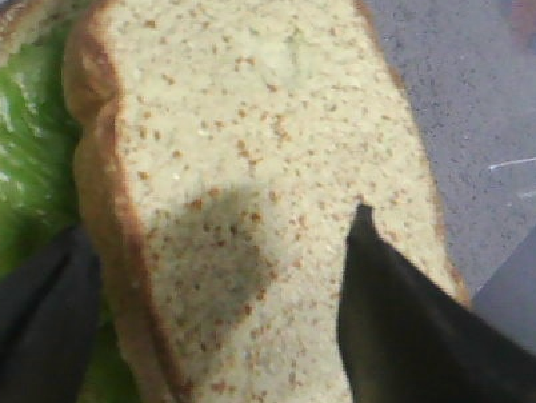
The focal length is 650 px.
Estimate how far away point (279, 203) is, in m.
0.159
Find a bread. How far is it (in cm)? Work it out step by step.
Position in the image: (28, 16)
Opposite edges: (2, 6), (33, 42)
Size in pixels = √((33 − 2)² + (42 − 6)²) = 48 px
Actual size ≈ 1.2 cm
Distance from the camera = focal length × actual size / size in pixels = 650 × 1.2 / 48 = 16.2 cm
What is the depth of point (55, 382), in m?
0.100
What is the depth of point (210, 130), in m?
0.150
